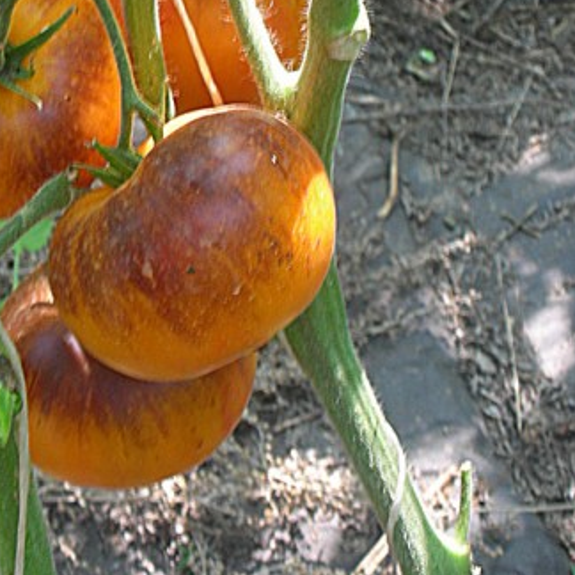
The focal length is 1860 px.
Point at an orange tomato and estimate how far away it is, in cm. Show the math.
Pixel: (197, 245)
Edges: (80, 341), (315, 153)
Apparent span = sqrt((315 - 80)^2 + (341 - 153)^2) = 301 px
True span: about 9.1 cm
Depth = focal length * true span / apparent span = 1860 * 9.1 / 301 = 56.2 cm
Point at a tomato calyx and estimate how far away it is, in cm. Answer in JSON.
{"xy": [2, 55], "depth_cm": 59.6}
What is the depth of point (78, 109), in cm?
60.9
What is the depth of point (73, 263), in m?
0.574
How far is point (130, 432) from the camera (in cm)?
61.2
